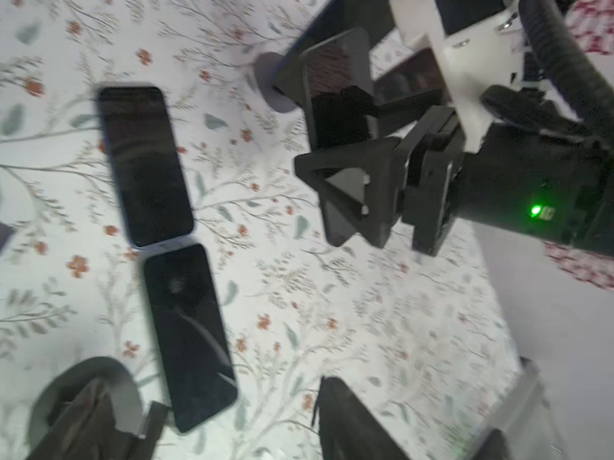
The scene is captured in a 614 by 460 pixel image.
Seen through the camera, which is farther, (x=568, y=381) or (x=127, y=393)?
(x=568, y=381)

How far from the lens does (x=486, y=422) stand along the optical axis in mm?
667

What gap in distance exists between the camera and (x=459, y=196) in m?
0.230

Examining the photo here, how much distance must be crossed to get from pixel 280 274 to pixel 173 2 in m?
0.320

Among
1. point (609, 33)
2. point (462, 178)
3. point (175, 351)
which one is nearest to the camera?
point (462, 178)

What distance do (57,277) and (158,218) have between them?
0.096 m

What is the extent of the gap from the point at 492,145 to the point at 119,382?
0.988 ft

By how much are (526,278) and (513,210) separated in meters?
0.660

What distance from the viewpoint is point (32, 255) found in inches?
9.18

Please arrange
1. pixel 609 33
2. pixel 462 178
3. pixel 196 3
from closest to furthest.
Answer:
1. pixel 462 178
2. pixel 196 3
3. pixel 609 33

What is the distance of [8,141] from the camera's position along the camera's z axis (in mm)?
228

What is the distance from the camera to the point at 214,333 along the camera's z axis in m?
0.330

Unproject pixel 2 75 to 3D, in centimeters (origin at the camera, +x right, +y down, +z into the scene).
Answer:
(-24.8, -11.9, 23.0)

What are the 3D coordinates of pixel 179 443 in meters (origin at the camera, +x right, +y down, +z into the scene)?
(-0.111, 0.171, 0.299)

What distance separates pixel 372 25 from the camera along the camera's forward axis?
365mm

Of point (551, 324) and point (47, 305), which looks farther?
point (551, 324)

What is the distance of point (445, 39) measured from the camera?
0.195m

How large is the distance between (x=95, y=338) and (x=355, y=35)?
294 millimetres

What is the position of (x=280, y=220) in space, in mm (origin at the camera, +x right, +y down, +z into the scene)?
(-37, -12, 425)

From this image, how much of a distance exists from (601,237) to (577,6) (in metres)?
0.643

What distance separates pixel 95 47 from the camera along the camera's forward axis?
0.290 meters

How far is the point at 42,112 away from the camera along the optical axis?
0.817ft
